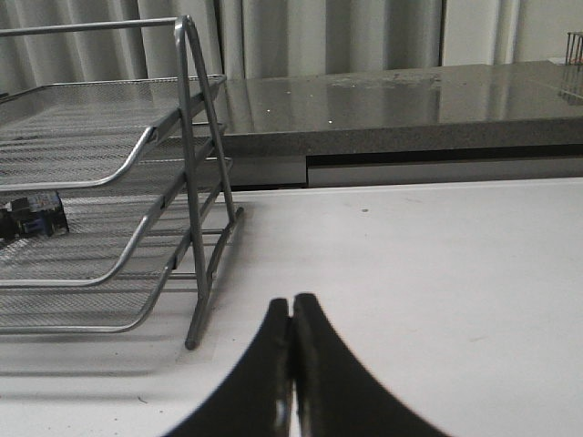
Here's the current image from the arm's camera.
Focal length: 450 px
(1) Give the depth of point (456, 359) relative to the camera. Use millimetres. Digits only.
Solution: 362
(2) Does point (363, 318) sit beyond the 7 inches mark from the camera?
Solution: Yes
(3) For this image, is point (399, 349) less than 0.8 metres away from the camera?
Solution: Yes
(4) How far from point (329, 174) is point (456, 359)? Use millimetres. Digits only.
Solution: 384
